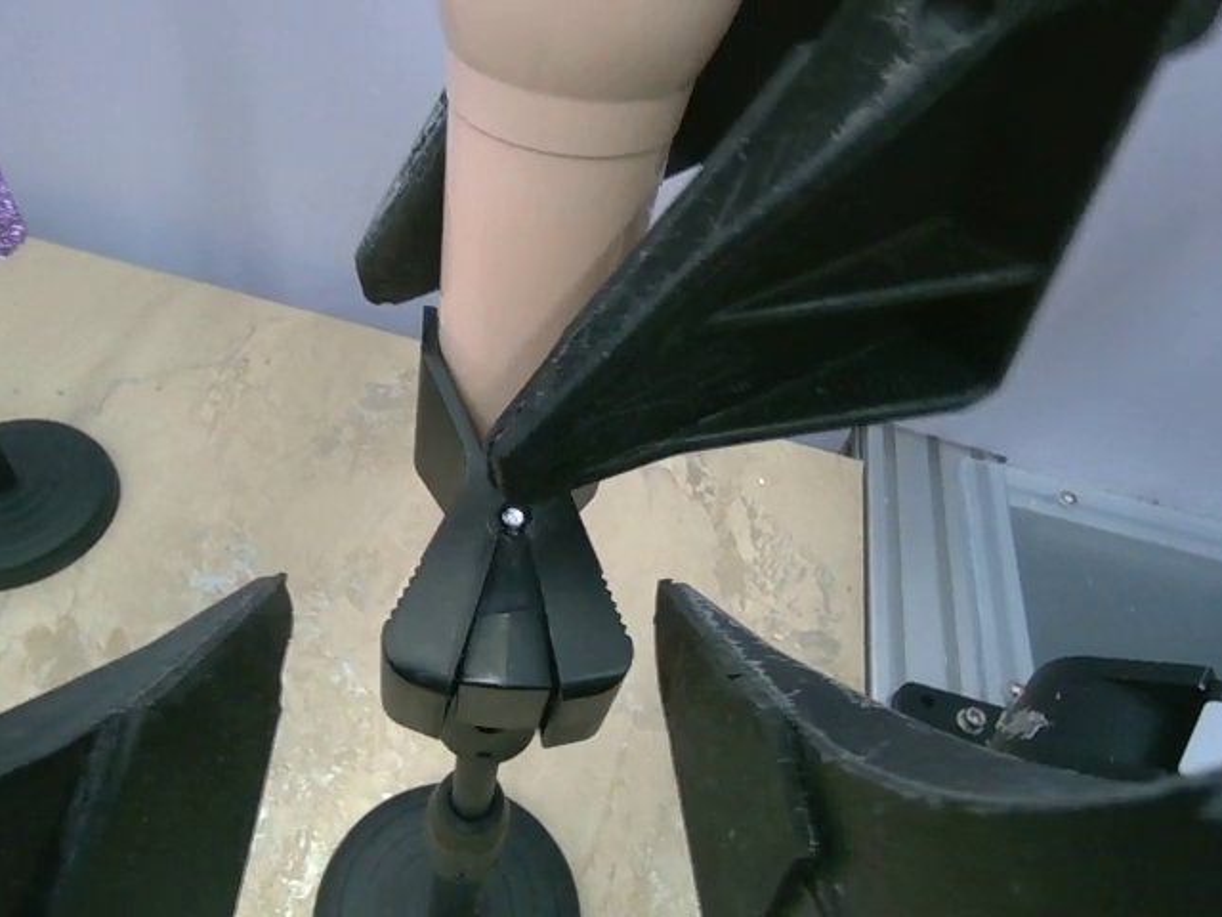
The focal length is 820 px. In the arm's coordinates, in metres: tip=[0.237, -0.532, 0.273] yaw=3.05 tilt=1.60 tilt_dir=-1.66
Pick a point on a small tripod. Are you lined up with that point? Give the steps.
Small tripod: pixel (505, 644)
Where the gripper would land if it went straight down: (470, 600)
Error right in the picture ~ 0.005 m
Error up in the picture ~ -0.019 m
Picture right, in the arm's axes = (cos(yaw), sin(yaw)) = (cos(3.05), sin(3.05)) = (-0.996, 0.091)
Picture up, in the arm's axes = (-sin(yaw), cos(yaw)) = (-0.091, -0.996)
Move = error right * picture right + error up * picture up = 0.005 * (-0.996, 0.091) + (-0.019) * (-0.091, -0.996) = (-0.003, 0.019) m
Target = tip + move = (0.237, -0.532) + (-0.003, 0.019) = (0.234, -0.513) m
Distance to move = sqrt((-0.003)**2 + 0.019**2) = 0.019 m
Lined up (within 0.02 m)? 0.019 < 0.02, so yes
